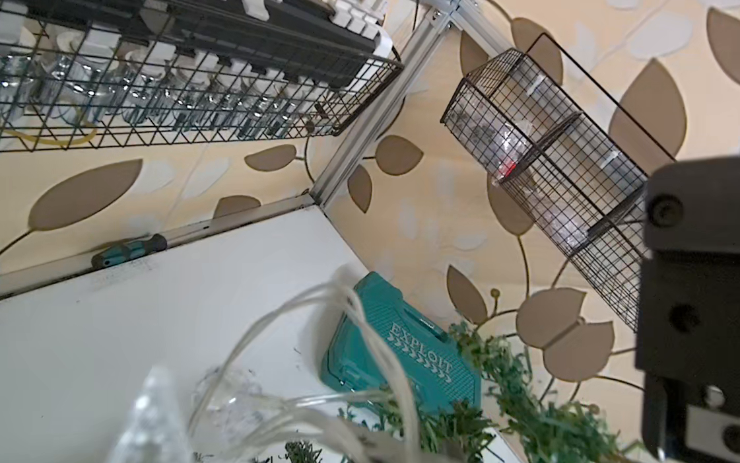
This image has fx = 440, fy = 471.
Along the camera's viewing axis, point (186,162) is 56.4 cm out.
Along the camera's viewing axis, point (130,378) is 48.6 cm out.
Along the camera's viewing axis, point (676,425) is 10.3 cm out.
